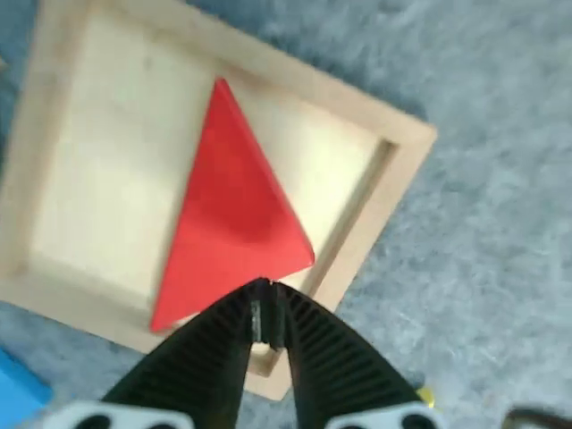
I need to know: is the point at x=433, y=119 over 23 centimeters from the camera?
No.
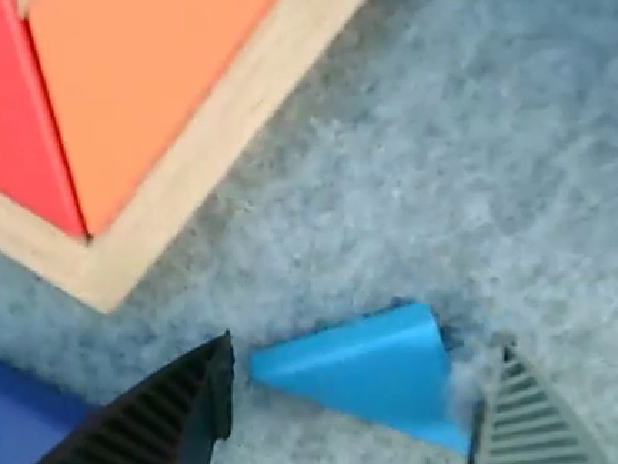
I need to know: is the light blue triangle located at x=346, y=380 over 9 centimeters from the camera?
Yes.
